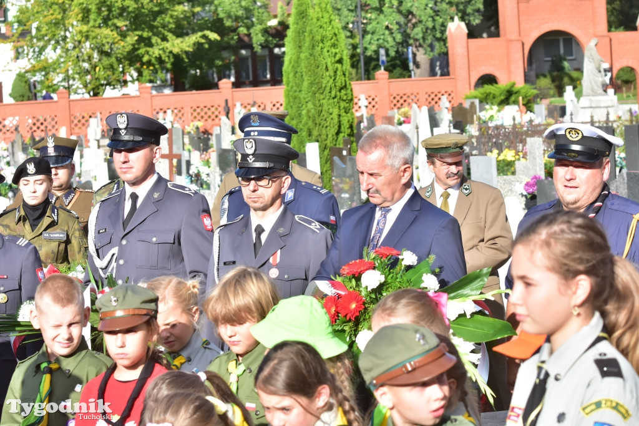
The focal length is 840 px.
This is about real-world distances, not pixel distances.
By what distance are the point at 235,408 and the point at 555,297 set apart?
4.69 ft

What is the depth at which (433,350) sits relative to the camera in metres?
2.60

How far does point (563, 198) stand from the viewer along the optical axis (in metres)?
4.29

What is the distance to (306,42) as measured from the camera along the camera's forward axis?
18.4m

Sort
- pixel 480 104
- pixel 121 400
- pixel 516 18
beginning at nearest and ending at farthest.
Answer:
pixel 121 400 → pixel 480 104 → pixel 516 18

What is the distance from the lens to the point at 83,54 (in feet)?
128

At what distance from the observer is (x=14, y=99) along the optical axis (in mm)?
48312

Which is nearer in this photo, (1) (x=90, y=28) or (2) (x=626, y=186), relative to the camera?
(2) (x=626, y=186)

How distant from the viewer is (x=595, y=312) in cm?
246

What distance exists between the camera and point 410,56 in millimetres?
43938

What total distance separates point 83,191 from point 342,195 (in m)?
4.05

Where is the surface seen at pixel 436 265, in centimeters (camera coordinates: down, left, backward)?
(26, -57, -414)

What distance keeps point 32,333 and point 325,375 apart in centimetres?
209

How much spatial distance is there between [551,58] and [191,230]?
49.8 metres

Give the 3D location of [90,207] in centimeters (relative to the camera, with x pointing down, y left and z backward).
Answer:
(-5, 223, -822)

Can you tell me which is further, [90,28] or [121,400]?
[90,28]

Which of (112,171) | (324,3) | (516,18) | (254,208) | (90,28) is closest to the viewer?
(254,208)

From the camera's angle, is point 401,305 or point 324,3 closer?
point 401,305

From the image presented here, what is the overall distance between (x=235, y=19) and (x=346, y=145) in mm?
33223

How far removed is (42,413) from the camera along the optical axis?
3963mm

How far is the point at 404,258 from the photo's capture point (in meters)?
3.93

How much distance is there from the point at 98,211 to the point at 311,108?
12.0 metres

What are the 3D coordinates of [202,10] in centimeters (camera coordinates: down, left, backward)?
(-1043, 602, -4338)
